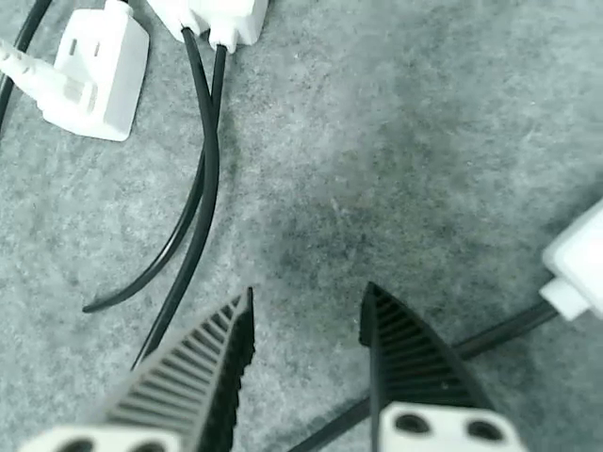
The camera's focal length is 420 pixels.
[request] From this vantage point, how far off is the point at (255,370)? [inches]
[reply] roughly 6.1 in
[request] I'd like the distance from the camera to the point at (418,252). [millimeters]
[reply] roughly 147 mm
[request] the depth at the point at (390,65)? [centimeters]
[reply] roughly 15.7 cm
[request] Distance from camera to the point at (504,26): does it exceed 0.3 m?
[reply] no
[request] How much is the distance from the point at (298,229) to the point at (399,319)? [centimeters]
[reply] roughly 6.0 cm
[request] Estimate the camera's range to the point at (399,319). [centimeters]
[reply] roughly 10.9 cm
